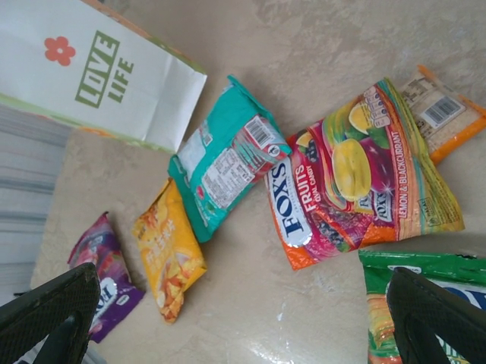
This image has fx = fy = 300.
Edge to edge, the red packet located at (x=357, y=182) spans 14.7 cm.
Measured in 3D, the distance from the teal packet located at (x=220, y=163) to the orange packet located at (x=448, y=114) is 21.3 cm.
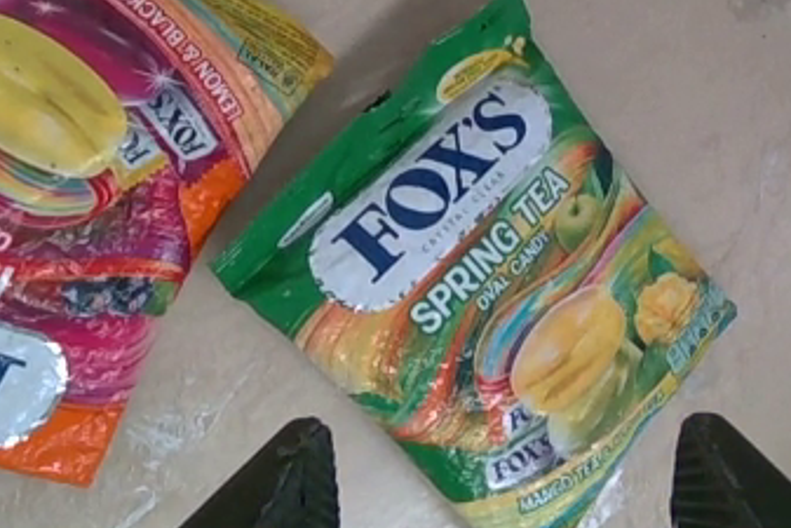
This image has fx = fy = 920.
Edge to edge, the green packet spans 14.9 cm.
